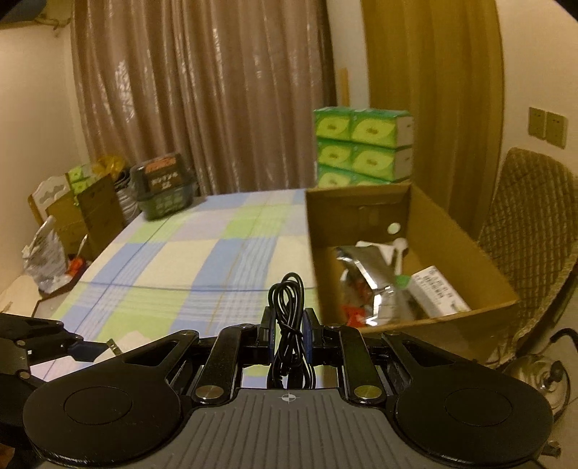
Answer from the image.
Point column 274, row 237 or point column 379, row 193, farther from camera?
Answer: Point column 274, row 237.
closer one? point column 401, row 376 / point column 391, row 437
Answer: Point column 391, row 437.
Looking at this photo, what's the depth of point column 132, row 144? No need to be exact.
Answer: 1534 millimetres.
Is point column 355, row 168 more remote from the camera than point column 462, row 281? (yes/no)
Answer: Yes.
